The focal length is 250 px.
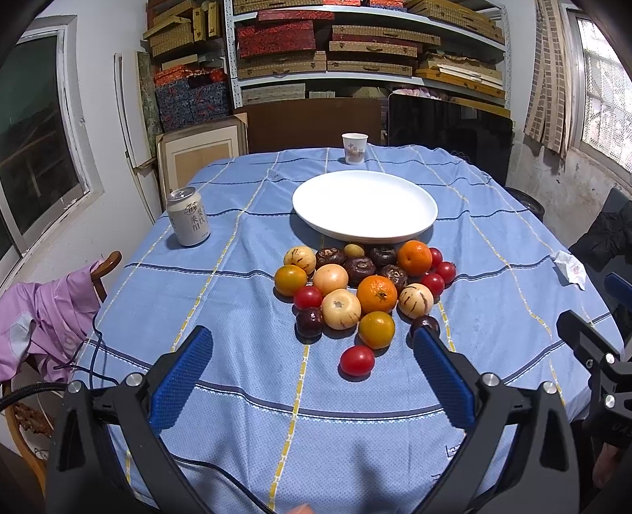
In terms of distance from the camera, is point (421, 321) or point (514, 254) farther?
point (514, 254)

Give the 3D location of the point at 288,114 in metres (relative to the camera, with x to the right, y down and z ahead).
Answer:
(-0.166, -0.863, 1.304)

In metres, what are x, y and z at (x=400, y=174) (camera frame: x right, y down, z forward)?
(0.225, -0.220, 0.602)

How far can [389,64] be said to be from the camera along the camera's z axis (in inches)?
43.50

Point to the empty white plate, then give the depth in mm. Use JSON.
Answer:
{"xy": [365, 204], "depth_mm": 456}

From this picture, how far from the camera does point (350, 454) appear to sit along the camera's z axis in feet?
0.494

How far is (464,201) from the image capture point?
1.487ft

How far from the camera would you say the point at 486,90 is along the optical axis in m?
1.074

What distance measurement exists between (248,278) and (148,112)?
1.678 m

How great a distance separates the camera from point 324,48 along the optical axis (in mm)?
1073

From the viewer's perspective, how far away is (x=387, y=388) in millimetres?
198

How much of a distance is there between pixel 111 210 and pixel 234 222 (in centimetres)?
119.3

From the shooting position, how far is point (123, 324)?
0.252 meters

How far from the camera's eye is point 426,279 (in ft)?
0.907

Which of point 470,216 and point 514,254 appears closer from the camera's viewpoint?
point 514,254

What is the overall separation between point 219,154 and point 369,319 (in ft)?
4.819

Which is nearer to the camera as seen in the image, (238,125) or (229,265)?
(229,265)

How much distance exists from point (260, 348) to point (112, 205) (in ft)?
4.656
